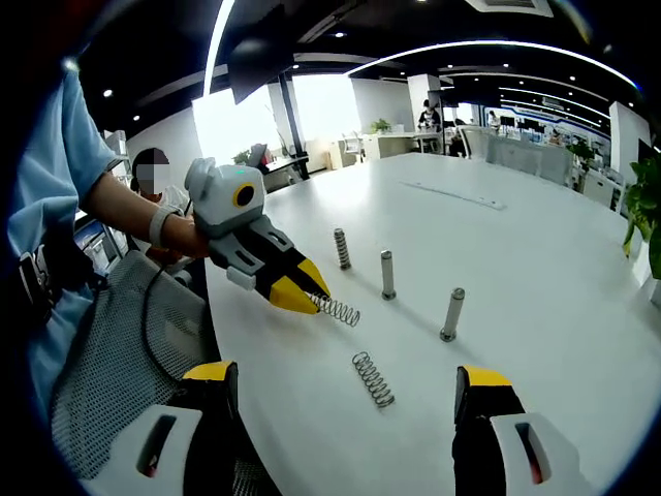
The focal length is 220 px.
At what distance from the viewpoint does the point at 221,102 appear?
283.1 centimetres

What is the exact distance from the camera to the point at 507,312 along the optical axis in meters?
0.189

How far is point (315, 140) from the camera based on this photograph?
13.797 ft

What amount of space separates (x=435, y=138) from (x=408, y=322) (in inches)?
170.14

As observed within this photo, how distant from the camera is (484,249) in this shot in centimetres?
28.8

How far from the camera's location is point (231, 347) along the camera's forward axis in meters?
0.221

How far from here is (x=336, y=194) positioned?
61.9 cm

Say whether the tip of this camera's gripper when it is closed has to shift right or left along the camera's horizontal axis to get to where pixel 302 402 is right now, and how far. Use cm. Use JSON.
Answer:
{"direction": "left", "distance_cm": 3.8}

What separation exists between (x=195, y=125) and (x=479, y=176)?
4.552 meters

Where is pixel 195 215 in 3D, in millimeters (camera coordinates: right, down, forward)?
(-152, -51, 187)

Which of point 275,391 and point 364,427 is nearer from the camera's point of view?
point 364,427

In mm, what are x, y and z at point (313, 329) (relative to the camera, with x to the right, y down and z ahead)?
(-31, 71, 231)

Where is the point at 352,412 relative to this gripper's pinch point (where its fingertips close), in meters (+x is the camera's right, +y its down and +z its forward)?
(0.005, 0.059, 0.022)

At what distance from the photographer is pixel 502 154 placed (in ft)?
2.441

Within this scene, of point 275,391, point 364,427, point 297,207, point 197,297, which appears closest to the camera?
point 364,427

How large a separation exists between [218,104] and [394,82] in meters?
4.209

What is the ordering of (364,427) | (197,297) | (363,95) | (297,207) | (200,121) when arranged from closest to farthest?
1. (364,427)
2. (197,297)
3. (297,207)
4. (200,121)
5. (363,95)

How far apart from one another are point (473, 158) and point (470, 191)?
65.22 inches

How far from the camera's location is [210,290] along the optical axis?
325mm

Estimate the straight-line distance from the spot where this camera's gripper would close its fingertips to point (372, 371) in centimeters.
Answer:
6.3

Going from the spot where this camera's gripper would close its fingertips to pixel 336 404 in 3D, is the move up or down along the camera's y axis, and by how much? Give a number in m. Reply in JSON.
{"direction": "down", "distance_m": 0.056}

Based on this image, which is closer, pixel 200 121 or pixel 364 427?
pixel 364 427

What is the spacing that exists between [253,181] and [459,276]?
266 mm

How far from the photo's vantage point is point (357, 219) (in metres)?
0.443

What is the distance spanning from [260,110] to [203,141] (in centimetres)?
123.9

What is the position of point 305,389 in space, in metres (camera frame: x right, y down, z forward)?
(-0.033, 0.112, 0.172)

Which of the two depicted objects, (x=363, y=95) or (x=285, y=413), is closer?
(x=285, y=413)
